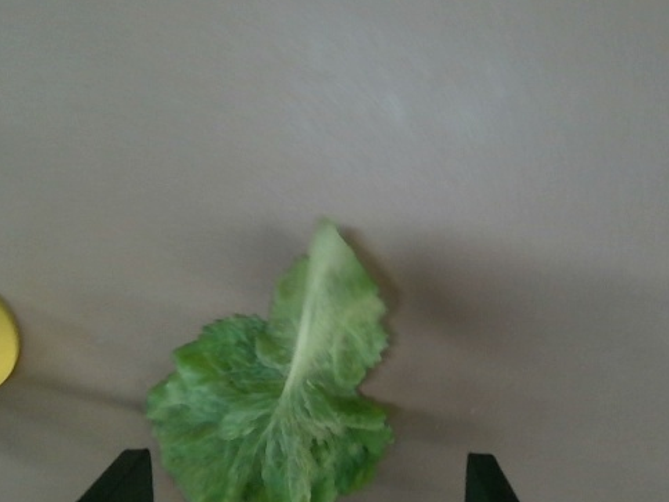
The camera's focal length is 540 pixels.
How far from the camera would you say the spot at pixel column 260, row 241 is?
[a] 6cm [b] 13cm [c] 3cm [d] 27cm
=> [d]
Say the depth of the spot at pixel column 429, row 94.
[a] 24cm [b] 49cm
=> [a]
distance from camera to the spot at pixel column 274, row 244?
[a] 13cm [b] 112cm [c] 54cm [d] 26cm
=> [d]
